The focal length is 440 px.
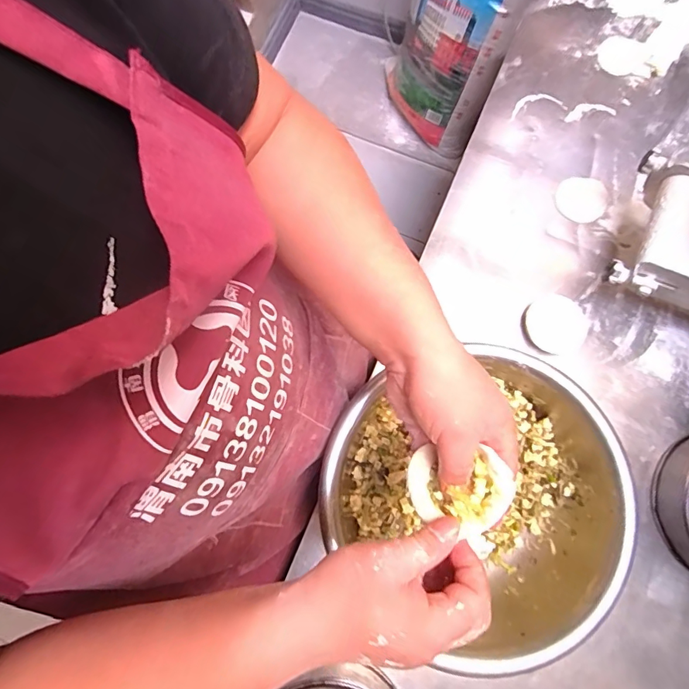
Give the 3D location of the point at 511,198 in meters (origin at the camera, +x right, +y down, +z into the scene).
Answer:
(0.247, -0.216, 0.636)

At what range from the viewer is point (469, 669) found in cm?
42.8

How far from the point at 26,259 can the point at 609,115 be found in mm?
776

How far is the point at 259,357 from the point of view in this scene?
0.34 m

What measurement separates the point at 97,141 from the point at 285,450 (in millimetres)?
295

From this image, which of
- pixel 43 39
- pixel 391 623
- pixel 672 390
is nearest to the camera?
pixel 43 39

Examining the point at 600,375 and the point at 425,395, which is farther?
the point at 600,375

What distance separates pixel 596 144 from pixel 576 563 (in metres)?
0.58

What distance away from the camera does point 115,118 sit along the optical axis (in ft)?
0.61

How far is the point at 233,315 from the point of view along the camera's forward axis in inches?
10.09

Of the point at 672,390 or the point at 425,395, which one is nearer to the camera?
the point at 425,395

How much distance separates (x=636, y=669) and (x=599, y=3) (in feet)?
3.13

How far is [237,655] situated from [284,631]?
0.096 feet

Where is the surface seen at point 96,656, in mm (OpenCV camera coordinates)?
(-148, 186, 265)

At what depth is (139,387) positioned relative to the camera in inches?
9.16

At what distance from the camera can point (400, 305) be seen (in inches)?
11.77

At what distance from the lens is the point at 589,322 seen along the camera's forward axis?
596 mm

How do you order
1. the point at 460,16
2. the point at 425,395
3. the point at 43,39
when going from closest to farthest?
the point at 43,39
the point at 425,395
the point at 460,16

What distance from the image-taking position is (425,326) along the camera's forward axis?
0.967ft

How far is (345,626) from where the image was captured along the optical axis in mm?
247

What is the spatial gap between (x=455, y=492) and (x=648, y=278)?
389mm

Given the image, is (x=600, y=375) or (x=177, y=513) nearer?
(x=177, y=513)

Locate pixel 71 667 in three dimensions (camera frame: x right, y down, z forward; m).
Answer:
(-0.160, 0.189, 0.261)
